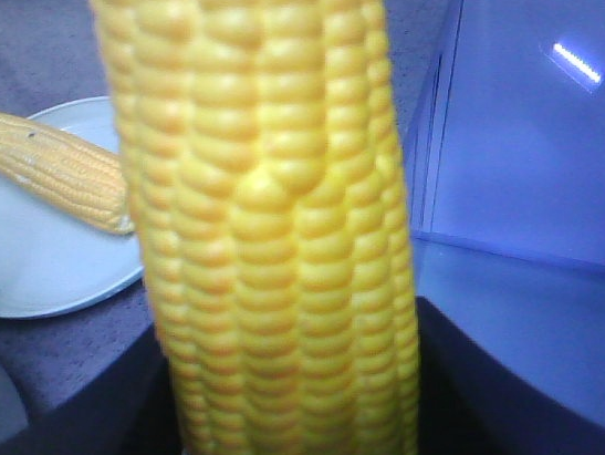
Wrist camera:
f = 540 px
closest to lens, the spot at pixel (131, 293) or the spot at pixel (89, 19)	the spot at pixel (131, 293)
Euclidean distance the spot at pixel (53, 230) to the spot at pixel (29, 298)	5.6 cm
the spot at pixel (121, 188) distance from lens	38.9 cm
Distance (the spot at pixel (131, 293), the spot at pixel (33, 340))	6.9 cm
depth of the spot at pixel (53, 230)	40.6 cm
the spot at pixel (29, 298) z distance from camera	37.2 cm
